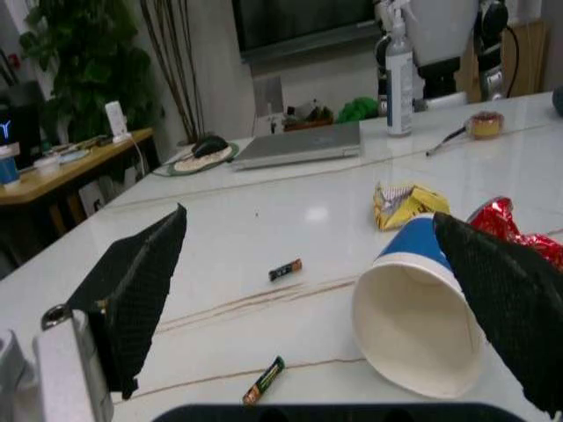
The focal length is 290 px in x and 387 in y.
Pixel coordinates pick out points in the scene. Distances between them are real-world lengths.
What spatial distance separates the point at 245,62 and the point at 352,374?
2428 millimetres

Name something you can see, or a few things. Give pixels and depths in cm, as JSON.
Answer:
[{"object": "tipped paper cup", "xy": [420, 308], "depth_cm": 27.3}]

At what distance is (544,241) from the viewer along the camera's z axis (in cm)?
25.5

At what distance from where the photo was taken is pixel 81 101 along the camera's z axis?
91.04 inches

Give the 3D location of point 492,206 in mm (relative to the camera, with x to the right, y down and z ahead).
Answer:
(217, -6, 289)

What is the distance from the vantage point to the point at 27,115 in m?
1.51

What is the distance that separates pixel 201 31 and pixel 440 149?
8.113 feet

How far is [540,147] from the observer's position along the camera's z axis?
1.587ft

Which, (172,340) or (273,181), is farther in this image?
(273,181)

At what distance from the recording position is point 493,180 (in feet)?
1.41

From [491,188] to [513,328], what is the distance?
0.42 m

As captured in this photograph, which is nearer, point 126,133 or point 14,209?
point 14,209

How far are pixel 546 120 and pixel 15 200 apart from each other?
1.66 meters

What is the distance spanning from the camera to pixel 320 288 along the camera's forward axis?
331 millimetres

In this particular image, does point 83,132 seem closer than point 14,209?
No

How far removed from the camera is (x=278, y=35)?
227.0 centimetres

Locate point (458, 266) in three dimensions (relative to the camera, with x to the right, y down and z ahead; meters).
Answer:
(0.064, 0.014, 0.102)

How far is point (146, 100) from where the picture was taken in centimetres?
273.8
